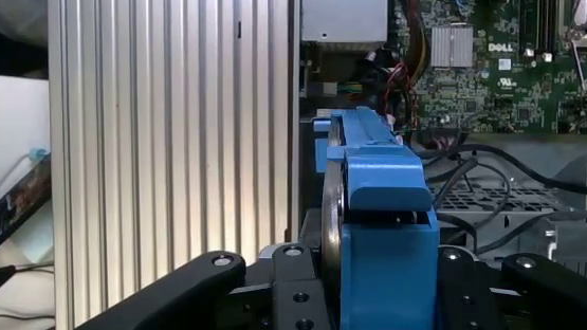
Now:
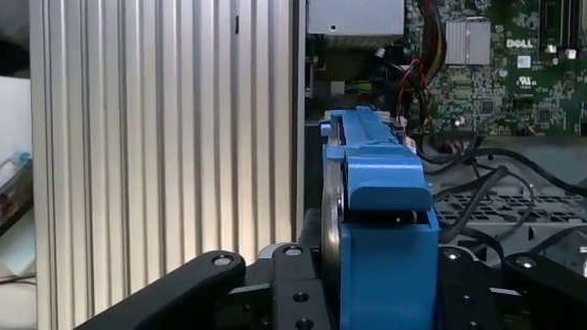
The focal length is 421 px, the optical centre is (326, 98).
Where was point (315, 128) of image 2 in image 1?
[308, 125]
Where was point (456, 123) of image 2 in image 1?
[441, 121]
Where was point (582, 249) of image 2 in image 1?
[547, 232]
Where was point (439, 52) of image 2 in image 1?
[423, 56]
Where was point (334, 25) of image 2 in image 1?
[325, 33]
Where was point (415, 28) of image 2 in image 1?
[403, 33]
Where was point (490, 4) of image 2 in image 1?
[473, 11]
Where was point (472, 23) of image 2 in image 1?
[456, 29]
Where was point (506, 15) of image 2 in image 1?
[488, 21]
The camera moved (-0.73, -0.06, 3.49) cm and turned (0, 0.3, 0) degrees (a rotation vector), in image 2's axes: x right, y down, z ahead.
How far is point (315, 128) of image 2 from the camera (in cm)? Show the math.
Match in image 1: (308, 125)
Lens distortion: small
With the camera's turn undone = (308, 125) rotated by (0, -0.3, 0) degrees = (306, 125)
Shift in x = 306 - 315 = -9 px, too small to triangulate
Depth ~ 28.6 cm
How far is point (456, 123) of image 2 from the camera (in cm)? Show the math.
Match in image 1: (441, 121)
Lens distortion: small
With the camera's turn undone = (441, 121) rotated by (0, -0.3, 0) degrees = (439, 121)
Shift in x = 439 - 456 = -17 px
Pixels from centre = 439 - 326 = 113 px
Depth = (focal length * move right - pixels from centre * move ahead) / shift = (421 * (-0.73) - 113 * 3.49) / (-17) = (-307.33 - 394.37) / (-17) = -701.7 / (-17) = 41.3 cm
